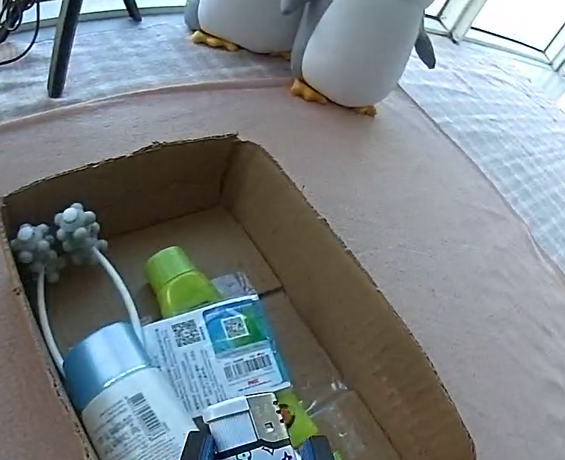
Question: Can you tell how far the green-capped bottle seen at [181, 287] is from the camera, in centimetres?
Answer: About 25.3 centimetres from the camera.

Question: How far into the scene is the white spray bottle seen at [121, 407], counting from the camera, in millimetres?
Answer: Roughly 179 millimetres.

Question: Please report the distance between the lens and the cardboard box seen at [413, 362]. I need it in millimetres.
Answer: 243 millimetres.

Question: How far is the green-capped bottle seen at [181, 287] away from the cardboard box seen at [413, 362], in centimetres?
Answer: Just about 13.7 centimetres.

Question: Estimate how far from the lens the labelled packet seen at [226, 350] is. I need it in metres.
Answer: About 0.235 metres from the camera.

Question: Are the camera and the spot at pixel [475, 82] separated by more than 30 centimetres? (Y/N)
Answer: Y

